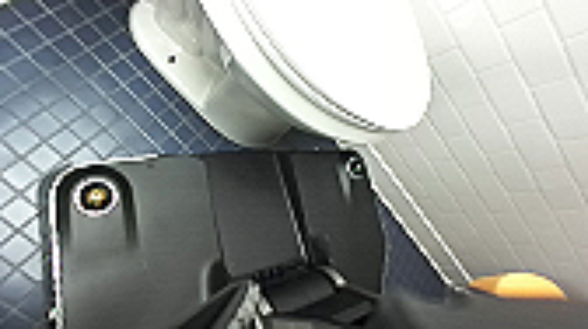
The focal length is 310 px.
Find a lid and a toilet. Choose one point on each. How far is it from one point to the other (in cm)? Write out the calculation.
Lid: at (344, 43), depth ≈ 52.4 cm
Toilet: at (309, 64), depth ≈ 47.4 cm
Offset across the image ≈ 8.1 cm
Depth offset = 52.4 - 47.4 = 5.0 cm
Total distance = √(offset across the image² + depth offset²) = √(8.1² + 5.0²) = 9.5 cm
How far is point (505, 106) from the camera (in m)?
0.727
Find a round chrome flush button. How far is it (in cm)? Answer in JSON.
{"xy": [96, 190], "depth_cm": 43.8}
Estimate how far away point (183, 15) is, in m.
0.729
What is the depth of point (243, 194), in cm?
62.4
